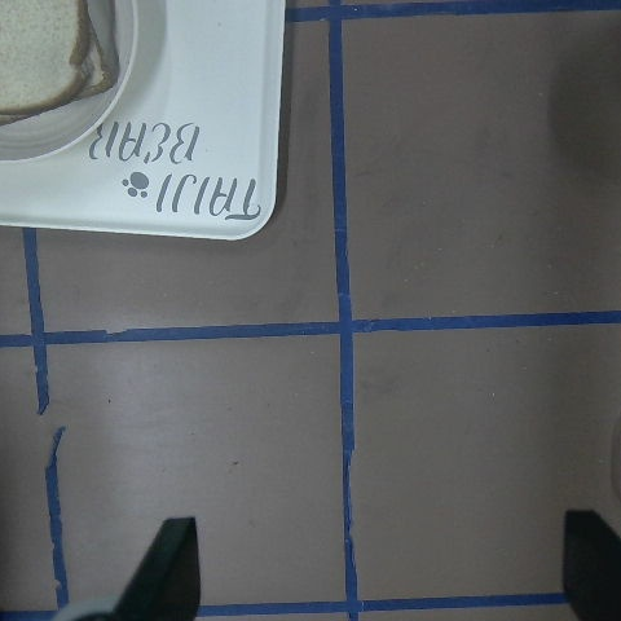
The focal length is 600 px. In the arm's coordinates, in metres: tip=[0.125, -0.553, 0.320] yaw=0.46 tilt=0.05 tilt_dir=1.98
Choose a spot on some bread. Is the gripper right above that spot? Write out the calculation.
Bread: at (14, 54)
Spot straight below the gripper: (348, 359)
Gap right in the picture ≈ -0.229 m
Gap up in the picture ≈ 0.225 m
Picture right, in the arm's axes = (cos(yaw), sin(yaw)) = (cos(0.46), sin(0.46)) = (0.896, 0.444)
Picture up, in the arm's axes = (-sin(yaw), cos(yaw)) = (-0.444, 0.896)
Move = gap right × picture right + gap up × picture up = -0.229 × (0.896, 0.444) + 0.225 × (-0.444, 0.896) = (-0.305, 0.100) m
Goal = tip + move = (0.125, -0.553) + (-0.305, 0.100) = (-0.180, -0.453) m
Distance to move = √((-0.305)² + 0.100²) = 0.321 m
Lined up (within 0.02 m)? 0.321 ≥ 0.02, so no
